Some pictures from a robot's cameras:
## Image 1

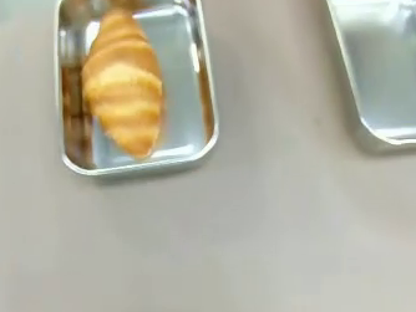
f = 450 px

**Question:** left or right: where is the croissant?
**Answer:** Left.

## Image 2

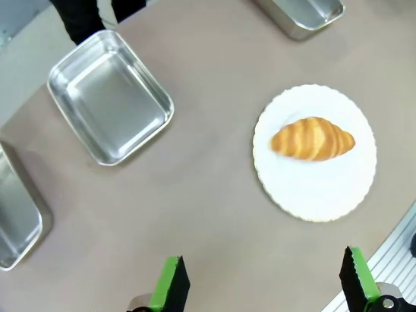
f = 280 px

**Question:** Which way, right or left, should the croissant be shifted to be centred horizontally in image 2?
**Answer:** Left.

